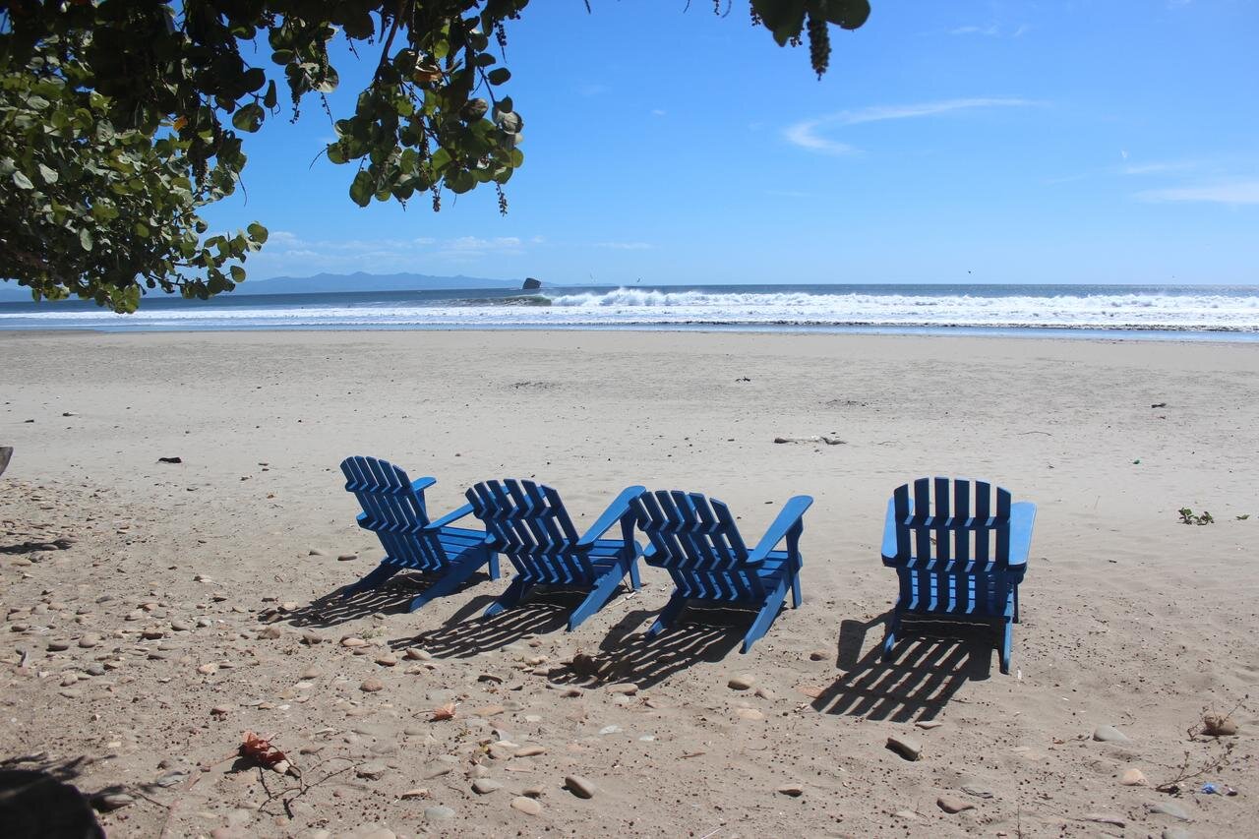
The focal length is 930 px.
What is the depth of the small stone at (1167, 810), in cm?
308.3
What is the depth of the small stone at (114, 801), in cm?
309.4
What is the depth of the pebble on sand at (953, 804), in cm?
314.8
